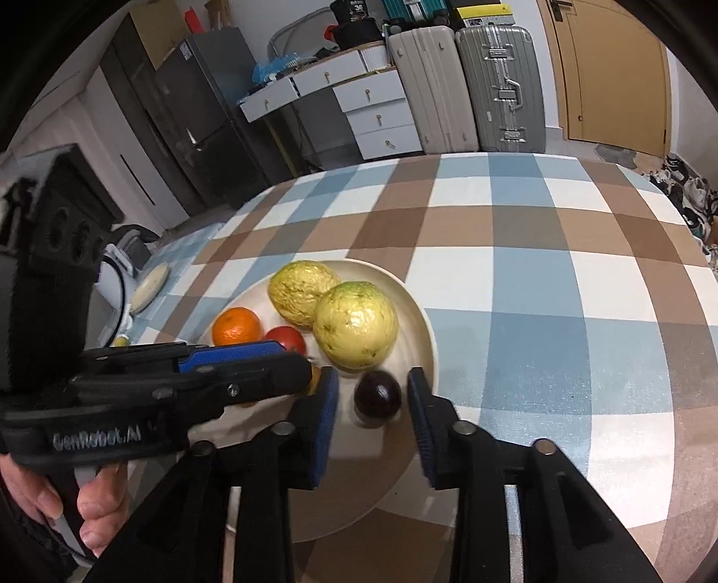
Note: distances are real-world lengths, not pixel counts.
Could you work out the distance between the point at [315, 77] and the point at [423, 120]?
That's roughly 0.610 m.
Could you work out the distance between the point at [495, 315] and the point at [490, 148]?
That's roughly 1.340 m.
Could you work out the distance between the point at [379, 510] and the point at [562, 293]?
That's roughly 0.175 m.
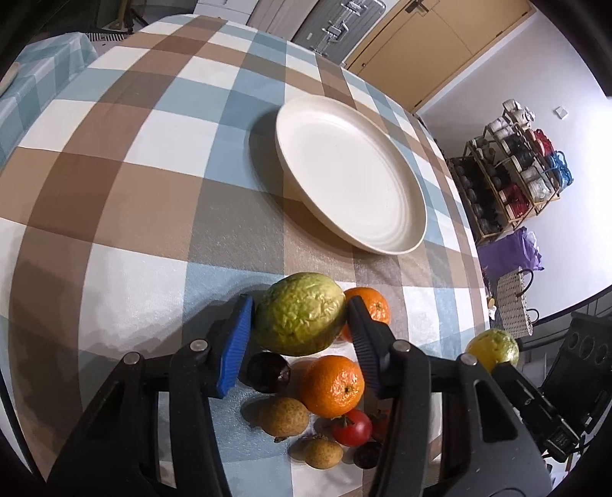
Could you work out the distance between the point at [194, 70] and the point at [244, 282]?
That's roughly 0.245 m.
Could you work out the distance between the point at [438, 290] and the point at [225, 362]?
That's roughly 0.270 m.
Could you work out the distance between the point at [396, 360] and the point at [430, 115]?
That's roughly 2.647 m.
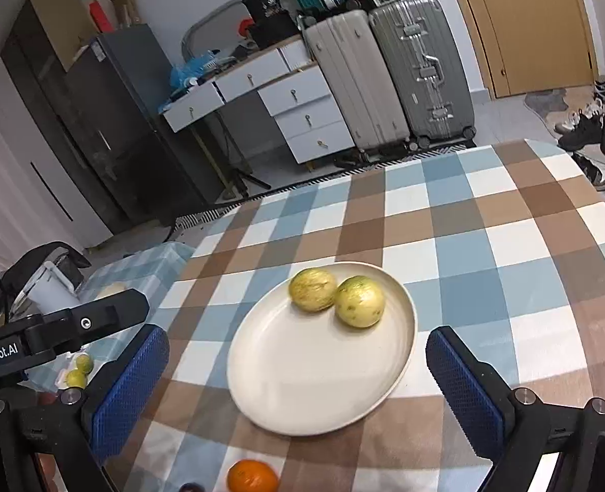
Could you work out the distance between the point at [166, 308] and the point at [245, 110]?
That's roughly 1.857 m.
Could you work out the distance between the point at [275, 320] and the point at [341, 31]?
That's roughly 1.348 m.
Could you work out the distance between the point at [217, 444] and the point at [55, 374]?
That's roughly 0.811 m.
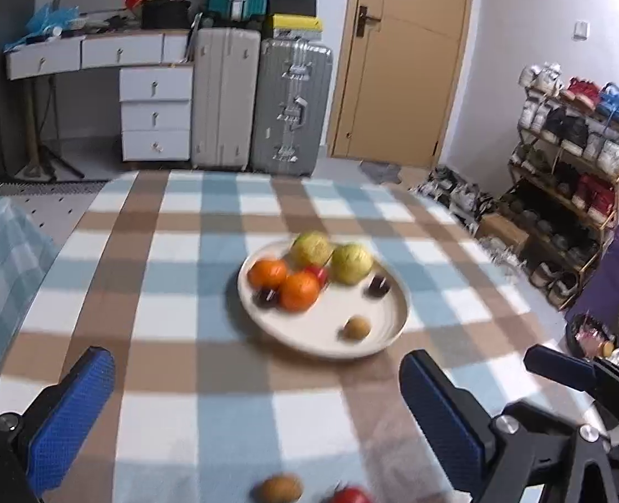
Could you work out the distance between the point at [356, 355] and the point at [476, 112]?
That's roughly 2.465 m.
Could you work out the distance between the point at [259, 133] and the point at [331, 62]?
That's roughly 0.505 m.
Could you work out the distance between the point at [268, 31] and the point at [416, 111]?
That's roughly 1.312 m.
